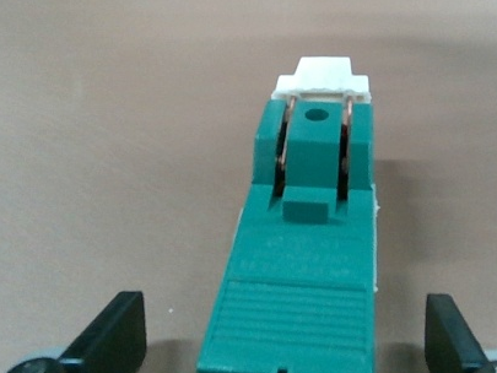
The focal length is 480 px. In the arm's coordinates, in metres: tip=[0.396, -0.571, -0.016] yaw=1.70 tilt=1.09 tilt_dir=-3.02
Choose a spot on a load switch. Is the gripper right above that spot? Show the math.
Load switch: at (298, 282)
Where the gripper would land: (285, 320)
Error right in the image: about 0.006 m
Error up in the image: about -0.015 m, after correcting for the viewing angle (in raw pixels, the point is above the landing spot)
Image right, in the arm's axes = (cos(yaw), sin(yaw)) = (cos(1.70), sin(1.70)) = (-0.129, 0.992)
Image up, in the arm's axes = (-sin(yaw), cos(yaw)) = (-0.992, -0.129)
Move = error right * image right + error up * image up = 0.006 * (-0.129, 0.992) + (-0.015) * (-0.992, -0.129) = (0.014, 0.008) m
New position = tip + move = (0.396, -0.571) + (0.014, 0.008) = (0.410, -0.563) m
Distance to move = sqrt(0.014^2 + 0.008^2) = 0.016 m
Lined up (within 0.02 m)? 0.016 < 0.02, so yes
